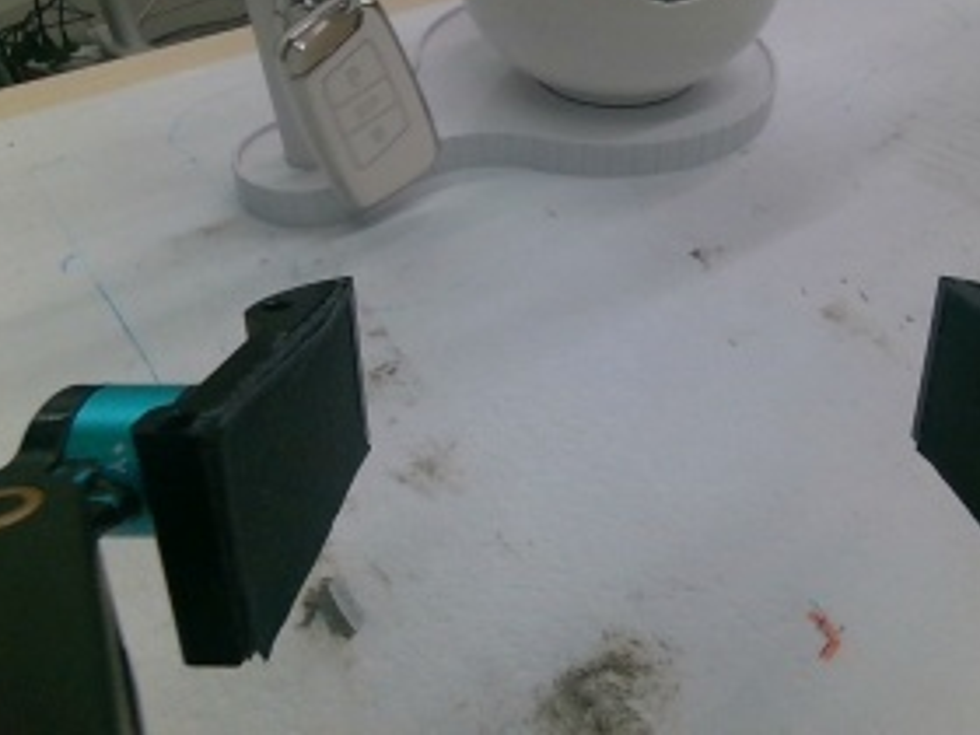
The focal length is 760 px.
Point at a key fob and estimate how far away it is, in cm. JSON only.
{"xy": [355, 89], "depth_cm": 24.7}
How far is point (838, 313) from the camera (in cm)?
25.2
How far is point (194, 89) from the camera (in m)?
0.345
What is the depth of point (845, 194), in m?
0.303
